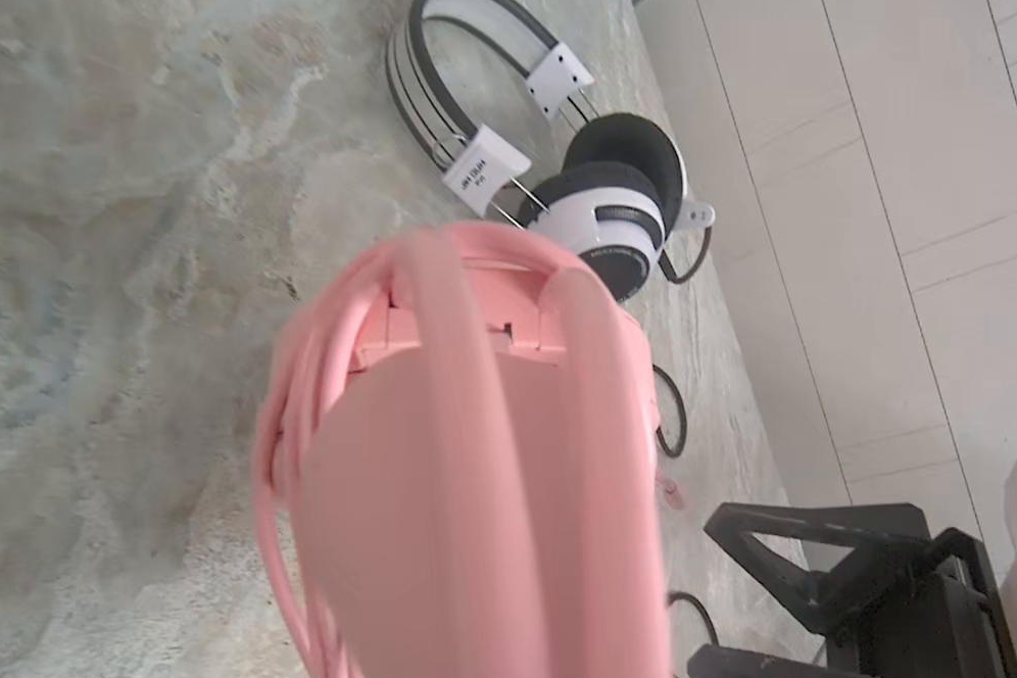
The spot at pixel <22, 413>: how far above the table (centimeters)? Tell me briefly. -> Its height is 0.0 cm.
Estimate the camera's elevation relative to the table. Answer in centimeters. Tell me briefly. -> It's 29.6 cm up.
